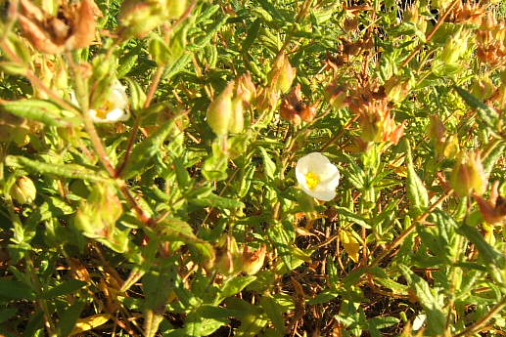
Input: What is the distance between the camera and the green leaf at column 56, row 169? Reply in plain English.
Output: Approximately 28.2 cm.
